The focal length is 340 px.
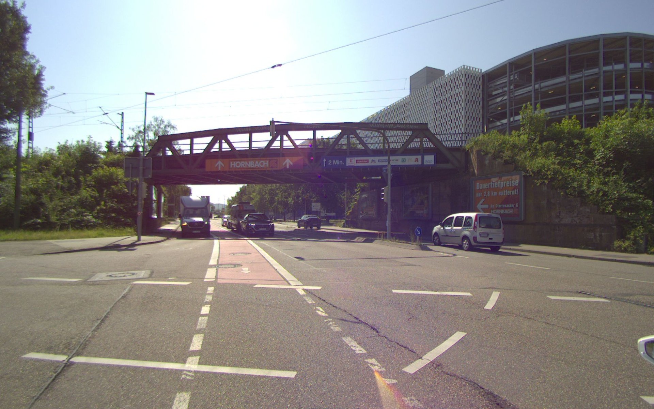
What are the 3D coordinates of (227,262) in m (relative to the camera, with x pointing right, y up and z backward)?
(-3.26, -1.69, -10.66)

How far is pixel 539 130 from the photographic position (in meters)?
23.4

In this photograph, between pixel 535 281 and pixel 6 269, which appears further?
pixel 6 269

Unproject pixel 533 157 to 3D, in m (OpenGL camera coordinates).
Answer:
(12.56, 2.90, -20.59)

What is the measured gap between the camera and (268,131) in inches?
700

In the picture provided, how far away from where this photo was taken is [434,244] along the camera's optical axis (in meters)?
17.9

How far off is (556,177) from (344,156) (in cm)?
1434

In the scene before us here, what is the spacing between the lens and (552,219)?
18.3 m

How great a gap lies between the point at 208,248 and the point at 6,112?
2199 centimetres

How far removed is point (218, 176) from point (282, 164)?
413 inches

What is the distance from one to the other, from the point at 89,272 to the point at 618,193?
22023 mm

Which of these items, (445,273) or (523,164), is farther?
(523,164)

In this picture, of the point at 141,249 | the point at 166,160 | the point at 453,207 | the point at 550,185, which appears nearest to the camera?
the point at 141,249

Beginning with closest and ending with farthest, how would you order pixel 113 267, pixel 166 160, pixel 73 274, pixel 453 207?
pixel 73 274
pixel 113 267
pixel 453 207
pixel 166 160

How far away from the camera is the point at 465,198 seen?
950 inches

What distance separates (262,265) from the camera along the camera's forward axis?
9920mm

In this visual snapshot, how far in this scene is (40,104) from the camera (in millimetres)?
24314

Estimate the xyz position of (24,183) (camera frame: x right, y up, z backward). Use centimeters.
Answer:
(-2221, 161, -2441)

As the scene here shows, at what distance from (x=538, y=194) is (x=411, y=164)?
9.36 metres

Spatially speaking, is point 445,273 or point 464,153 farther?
point 464,153

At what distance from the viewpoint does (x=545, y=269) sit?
9.54 metres

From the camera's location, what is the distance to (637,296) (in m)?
6.39

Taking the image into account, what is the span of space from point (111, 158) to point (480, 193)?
30305mm
